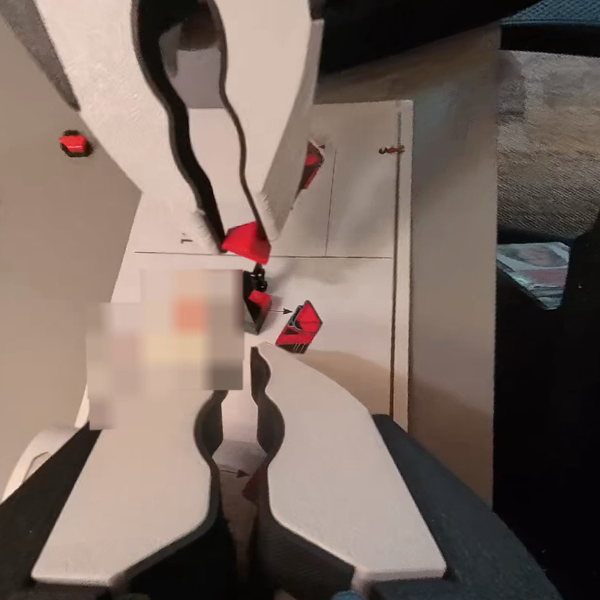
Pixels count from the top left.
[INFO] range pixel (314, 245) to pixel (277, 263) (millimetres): 18
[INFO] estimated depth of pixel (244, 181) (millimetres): 127
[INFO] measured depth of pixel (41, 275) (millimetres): 191
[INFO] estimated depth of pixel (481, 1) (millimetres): 248
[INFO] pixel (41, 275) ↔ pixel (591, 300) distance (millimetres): 259
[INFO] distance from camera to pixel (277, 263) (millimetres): 188
